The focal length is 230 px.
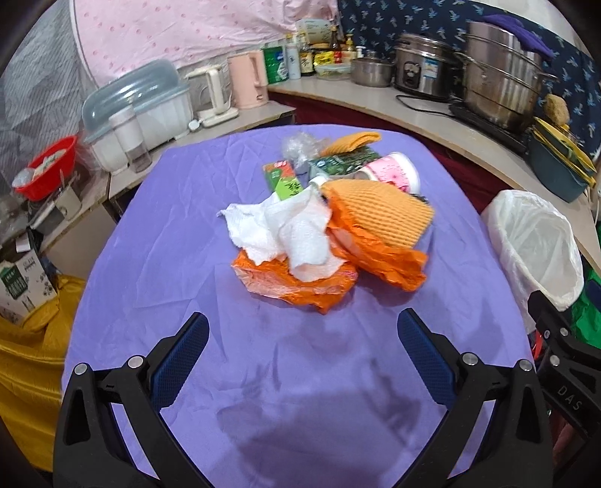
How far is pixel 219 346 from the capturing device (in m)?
0.21

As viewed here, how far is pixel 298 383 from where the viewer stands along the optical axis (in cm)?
18.7

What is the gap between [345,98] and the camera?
0.61 meters

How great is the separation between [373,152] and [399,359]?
1.017 feet

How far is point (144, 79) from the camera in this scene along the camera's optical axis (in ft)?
1.60

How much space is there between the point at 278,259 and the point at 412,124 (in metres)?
0.50

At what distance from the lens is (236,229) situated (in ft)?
0.95

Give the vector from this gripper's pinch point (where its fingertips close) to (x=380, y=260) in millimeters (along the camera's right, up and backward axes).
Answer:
(75, 19, -79)

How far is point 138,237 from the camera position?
32.3 centimetres

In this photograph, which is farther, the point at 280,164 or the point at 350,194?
the point at 280,164

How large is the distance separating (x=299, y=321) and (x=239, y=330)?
63 mm

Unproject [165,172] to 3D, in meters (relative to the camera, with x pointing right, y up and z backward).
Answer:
(-0.314, 0.163, -0.448)

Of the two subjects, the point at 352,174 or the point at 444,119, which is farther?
the point at 444,119

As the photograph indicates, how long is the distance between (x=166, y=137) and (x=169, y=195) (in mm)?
411

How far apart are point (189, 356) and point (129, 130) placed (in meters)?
0.68

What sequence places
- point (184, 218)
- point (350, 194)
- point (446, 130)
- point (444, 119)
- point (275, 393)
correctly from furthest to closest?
point (444, 119) → point (446, 130) → point (184, 218) → point (350, 194) → point (275, 393)

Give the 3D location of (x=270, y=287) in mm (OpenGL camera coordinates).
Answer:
(-31, -44, -229)

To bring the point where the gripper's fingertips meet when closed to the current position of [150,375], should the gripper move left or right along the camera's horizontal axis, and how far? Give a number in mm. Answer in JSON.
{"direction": "left", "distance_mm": 52}

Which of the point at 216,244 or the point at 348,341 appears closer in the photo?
the point at 348,341

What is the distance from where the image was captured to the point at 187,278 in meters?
0.27

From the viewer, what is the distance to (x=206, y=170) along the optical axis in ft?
1.40

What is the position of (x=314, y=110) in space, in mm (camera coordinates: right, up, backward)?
(47, 479, -732)

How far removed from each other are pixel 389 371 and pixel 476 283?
0.17m

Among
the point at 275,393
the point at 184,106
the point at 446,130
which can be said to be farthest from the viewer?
the point at 184,106

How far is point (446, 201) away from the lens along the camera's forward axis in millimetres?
335

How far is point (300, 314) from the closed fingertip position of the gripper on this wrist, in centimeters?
10.9

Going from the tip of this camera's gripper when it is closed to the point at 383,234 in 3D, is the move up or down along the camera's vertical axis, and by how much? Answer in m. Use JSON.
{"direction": "up", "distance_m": 0.045}
